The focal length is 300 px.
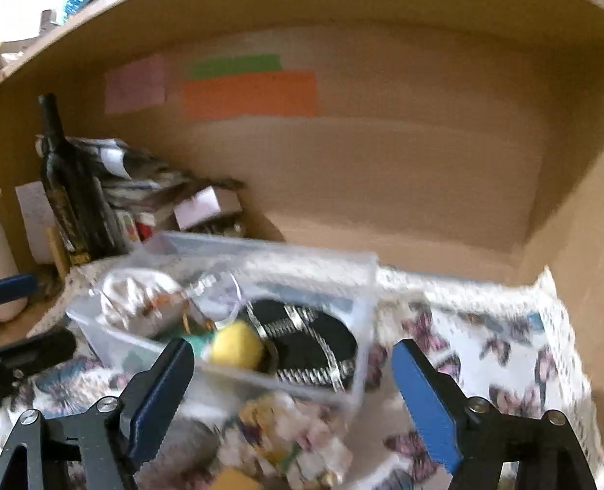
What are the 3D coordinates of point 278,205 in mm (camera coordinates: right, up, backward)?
(-34, 59, -442)

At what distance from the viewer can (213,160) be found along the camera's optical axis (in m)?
0.432

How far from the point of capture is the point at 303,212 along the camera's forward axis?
1.434 feet

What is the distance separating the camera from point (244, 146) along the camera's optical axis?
41.2 centimetres

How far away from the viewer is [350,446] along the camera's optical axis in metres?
0.185

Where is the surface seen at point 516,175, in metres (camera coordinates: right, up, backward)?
(0.291, 0.100, -0.325)

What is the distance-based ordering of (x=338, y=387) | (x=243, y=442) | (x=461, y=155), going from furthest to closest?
(x=461, y=155) > (x=338, y=387) > (x=243, y=442)

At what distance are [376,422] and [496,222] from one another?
1.049 feet

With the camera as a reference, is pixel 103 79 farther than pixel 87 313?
Yes

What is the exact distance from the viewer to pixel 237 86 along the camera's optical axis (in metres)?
0.372

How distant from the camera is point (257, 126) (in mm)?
394

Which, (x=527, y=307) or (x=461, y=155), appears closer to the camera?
(x=527, y=307)

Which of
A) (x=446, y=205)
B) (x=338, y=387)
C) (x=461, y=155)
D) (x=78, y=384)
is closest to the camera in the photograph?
(x=338, y=387)

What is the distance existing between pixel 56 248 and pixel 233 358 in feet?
1.257

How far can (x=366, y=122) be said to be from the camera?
35.8 centimetres

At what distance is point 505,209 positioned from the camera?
0.349m

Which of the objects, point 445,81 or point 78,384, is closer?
point 78,384

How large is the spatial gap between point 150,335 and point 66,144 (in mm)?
290

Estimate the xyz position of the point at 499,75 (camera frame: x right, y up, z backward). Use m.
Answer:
(0.250, 0.220, -0.274)

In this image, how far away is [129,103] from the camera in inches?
16.26

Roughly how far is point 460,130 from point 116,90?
54.6 centimetres

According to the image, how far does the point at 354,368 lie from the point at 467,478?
147 millimetres

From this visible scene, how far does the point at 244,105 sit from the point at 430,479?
1.514 feet
